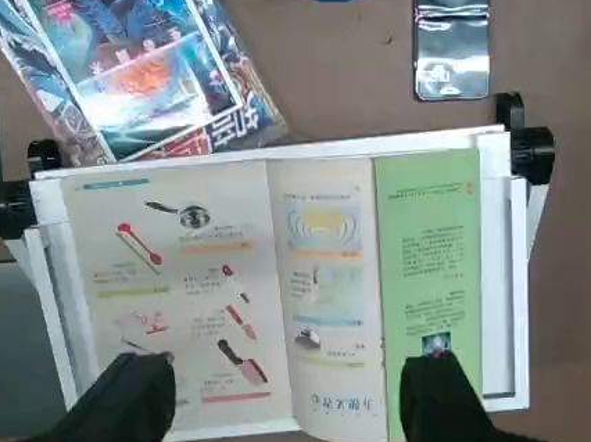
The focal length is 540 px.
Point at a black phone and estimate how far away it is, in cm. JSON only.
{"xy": [451, 6], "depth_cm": 52.8}
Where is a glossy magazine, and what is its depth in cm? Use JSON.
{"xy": [111, 6], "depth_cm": 50.4}
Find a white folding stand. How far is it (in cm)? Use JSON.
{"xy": [507, 276], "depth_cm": 46.6}
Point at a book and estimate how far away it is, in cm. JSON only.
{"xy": [292, 276], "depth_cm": 44.0}
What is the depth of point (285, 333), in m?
0.46
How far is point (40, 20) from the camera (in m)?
0.48
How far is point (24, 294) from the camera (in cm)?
58.5
